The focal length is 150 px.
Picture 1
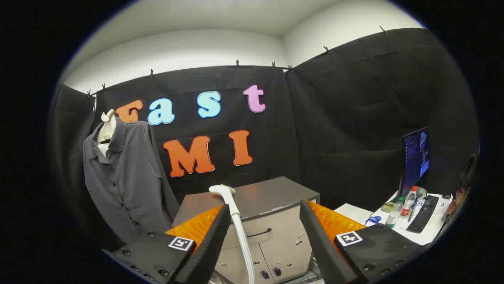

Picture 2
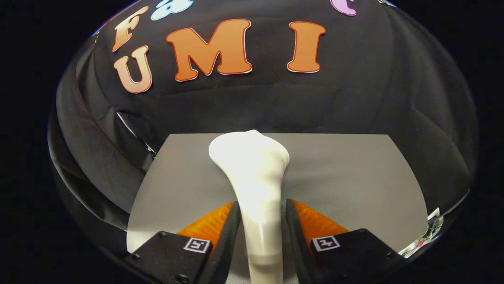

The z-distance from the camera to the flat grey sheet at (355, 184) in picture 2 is 20.7 cm.
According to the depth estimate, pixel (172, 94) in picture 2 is 70.2 cm from the camera.
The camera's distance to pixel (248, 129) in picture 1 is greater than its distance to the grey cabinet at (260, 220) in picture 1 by 91.6 cm.
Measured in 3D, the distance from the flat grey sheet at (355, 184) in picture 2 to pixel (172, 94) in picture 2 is 88.1 cm.
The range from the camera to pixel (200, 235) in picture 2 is 7.7 cm.
